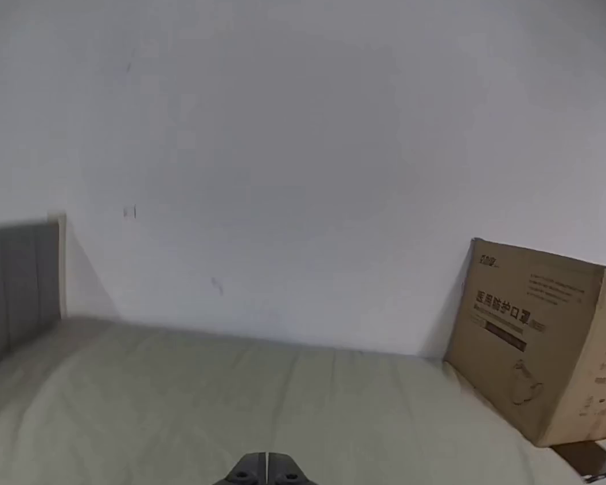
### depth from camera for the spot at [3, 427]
Roughly 0.347 m.

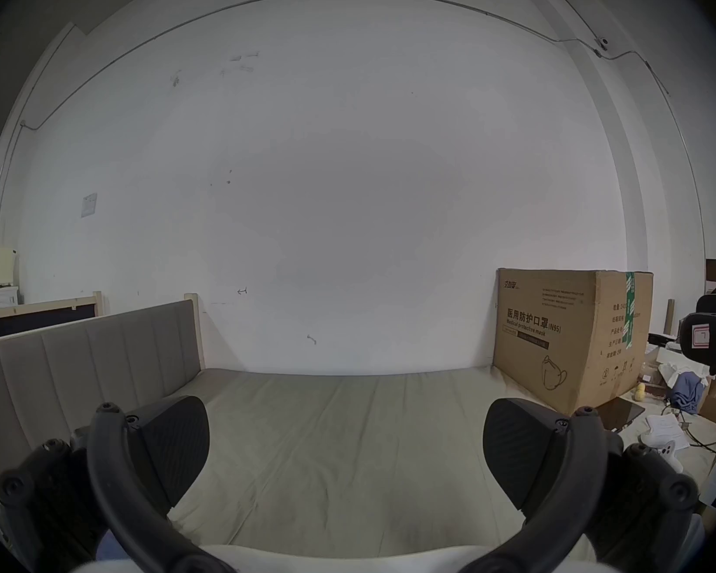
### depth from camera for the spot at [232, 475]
Roughly 0.428 m.

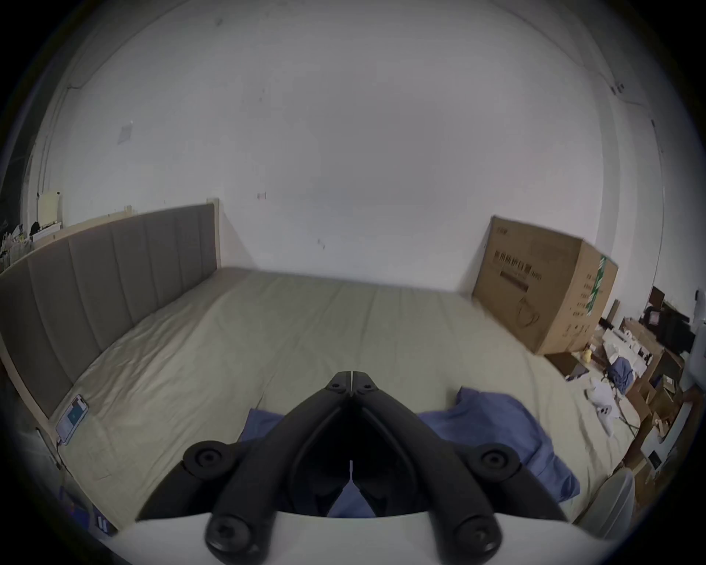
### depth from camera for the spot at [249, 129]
Roughly 0.797 m.

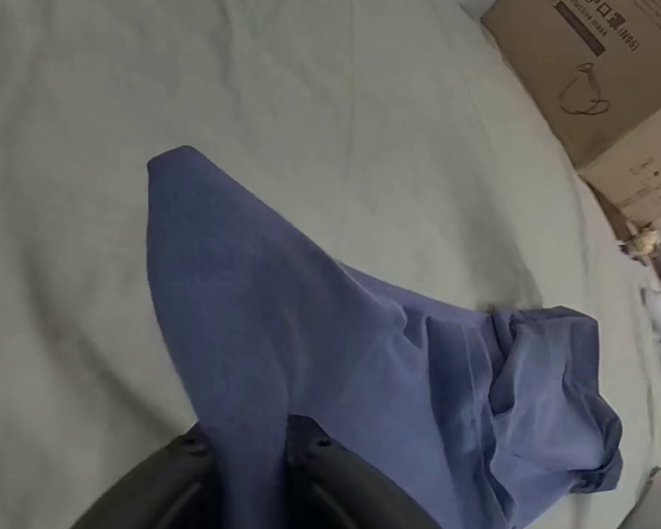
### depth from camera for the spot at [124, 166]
Roughly 0.204 m.

